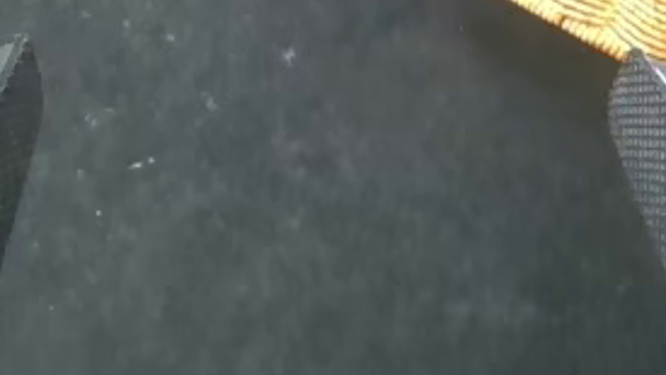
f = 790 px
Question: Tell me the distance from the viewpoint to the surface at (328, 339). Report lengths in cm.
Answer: It's 27.4 cm away.

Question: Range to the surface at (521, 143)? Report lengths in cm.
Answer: I'd estimate 29.0 cm.

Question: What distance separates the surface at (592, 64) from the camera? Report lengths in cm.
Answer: About 29.6 cm from the camera.

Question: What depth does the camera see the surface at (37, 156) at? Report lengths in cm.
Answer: Around 31.4 cm.

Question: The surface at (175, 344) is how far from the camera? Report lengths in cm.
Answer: 28.0 cm from the camera.

